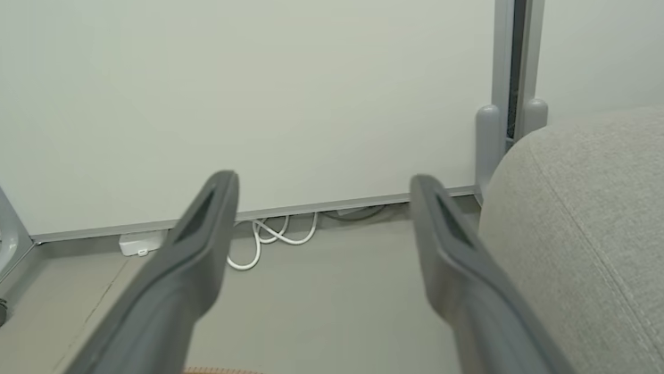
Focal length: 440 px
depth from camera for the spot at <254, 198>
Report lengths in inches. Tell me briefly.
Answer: Looks like 33.4 inches.
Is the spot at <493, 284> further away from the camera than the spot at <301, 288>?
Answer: No.
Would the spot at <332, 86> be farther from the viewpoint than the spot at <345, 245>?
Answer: No.
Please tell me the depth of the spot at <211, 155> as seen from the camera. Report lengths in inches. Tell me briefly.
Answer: It's 31.4 inches away.
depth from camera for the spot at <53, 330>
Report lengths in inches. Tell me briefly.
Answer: The spot at <53, 330> sits about 30.5 inches away.
